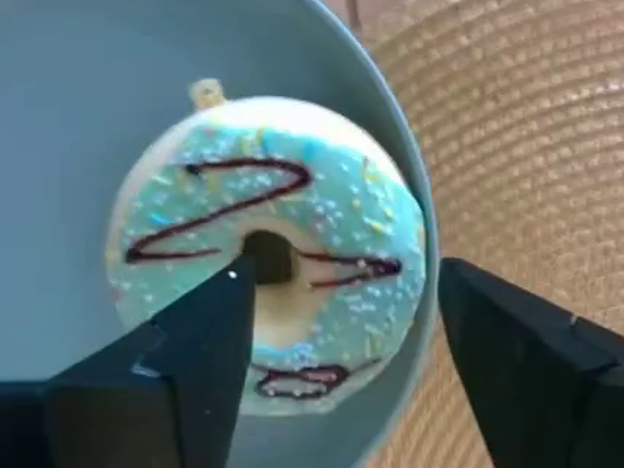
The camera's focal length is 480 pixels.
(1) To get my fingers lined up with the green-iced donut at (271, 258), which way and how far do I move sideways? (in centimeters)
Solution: Laterally, the green-iced donut at (271, 258) lies away from the gripper tips by 2.1cm to the left.
